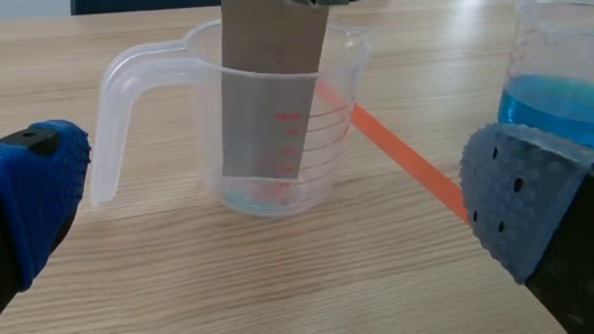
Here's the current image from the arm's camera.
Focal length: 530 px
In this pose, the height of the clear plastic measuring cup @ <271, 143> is nine centimetres.
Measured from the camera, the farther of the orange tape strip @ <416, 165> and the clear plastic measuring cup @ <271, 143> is the orange tape strip.
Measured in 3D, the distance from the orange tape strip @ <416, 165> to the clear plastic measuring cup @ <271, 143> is thirteen centimetres.
